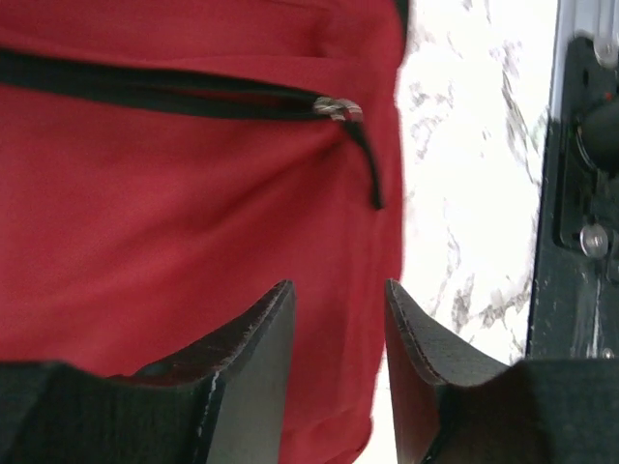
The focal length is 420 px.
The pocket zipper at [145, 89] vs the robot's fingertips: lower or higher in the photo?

higher

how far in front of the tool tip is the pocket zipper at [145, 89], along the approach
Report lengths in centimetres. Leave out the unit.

7.2

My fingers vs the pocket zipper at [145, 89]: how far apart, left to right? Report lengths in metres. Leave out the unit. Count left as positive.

0.078

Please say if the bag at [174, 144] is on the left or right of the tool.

left

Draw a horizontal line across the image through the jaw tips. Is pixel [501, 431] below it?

yes

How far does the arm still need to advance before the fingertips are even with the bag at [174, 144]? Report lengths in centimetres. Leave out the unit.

6.0

